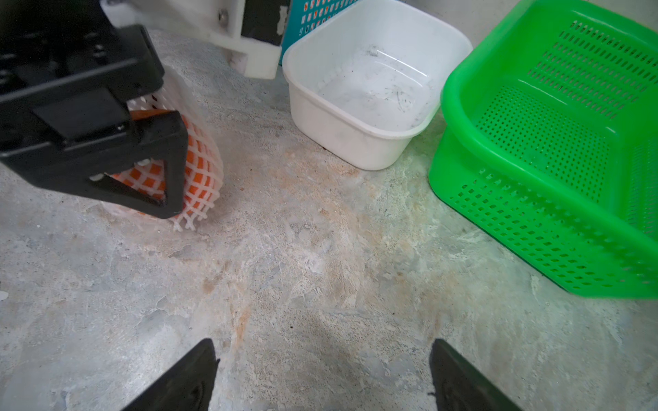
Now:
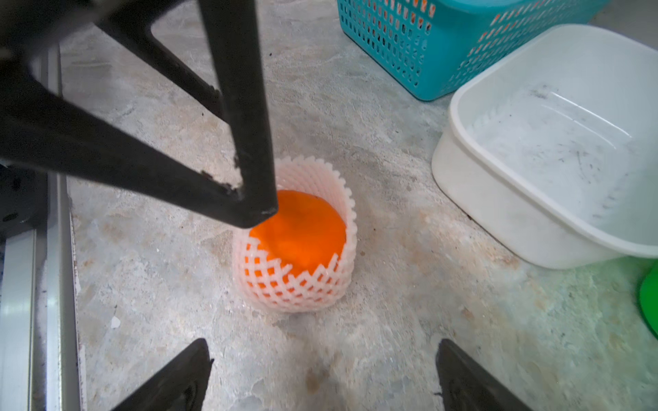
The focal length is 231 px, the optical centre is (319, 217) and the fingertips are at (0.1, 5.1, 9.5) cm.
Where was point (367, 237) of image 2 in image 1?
[245, 176]
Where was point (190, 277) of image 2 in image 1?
[80, 240]
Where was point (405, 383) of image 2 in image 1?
[281, 266]
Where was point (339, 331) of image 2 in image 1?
[227, 247]
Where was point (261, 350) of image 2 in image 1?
[161, 277]
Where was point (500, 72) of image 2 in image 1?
[325, 34]
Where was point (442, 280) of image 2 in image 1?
[305, 195]
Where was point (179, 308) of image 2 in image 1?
[73, 267]
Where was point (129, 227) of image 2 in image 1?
[1, 213]
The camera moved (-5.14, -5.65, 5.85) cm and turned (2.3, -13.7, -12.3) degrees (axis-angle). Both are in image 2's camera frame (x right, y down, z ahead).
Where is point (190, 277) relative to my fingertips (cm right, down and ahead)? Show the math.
In image 1: (80, 240)
Lens distortion: small
With the camera's turn undone = (80, 240) rotated by (-2.3, 13.7, 12.3) degrees = (172, 207)
Disparity in y = 207 − 277 = -70 px
Pixels from centre = 207 − 217 = -10 px
Depth = (focal length × move down − pixels from centre × move ahead) / disparity = (231 × (-5.65) − (-10) × 5.85) / (-70) = (-1305.15 − (-58.5)) / (-70) = -1246.65 / (-70) = 17.8 cm
Right of the camera ≈ -9.8 cm
Down from the camera ≈ 4.3 cm
From the fingertips = (right, down, depth) − fingertips = (-9.8, 4.3, 17.8) − (0.1, 5.1, 9.5) = (-9.9, -0.8, 8.3) cm
Between the fingers? no
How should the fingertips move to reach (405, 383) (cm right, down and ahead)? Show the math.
In image 1: (281, 266)
Lens distortion: small
With the camera's turn undone = (281, 266) rotated by (-2.3, 13.7, 12.3) degrees = (326, 272)
Disparity in y = 272 − 383 = -111 px
Pixels from centre = 272 − 217 = 55 px
Depth = (focal length × move down − pixels from centre × move ahead) / disparity = (231 × (-5.65) − 55 × 5.85) / (-111) = (-1305.15 − 321.75) / (-111) = -1626.9 / (-111) = 14.7 cm
Right of the camera ≈ 5.5 cm
Down from the camera ≈ 9.8 cm
From the fingertips = (right, down, depth) − fingertips = (5.5, 9.8, 14.7) − (0.1, 5.1, 9.5) = (5.4, 4.7, 5.2) cm
Between the fingers? no
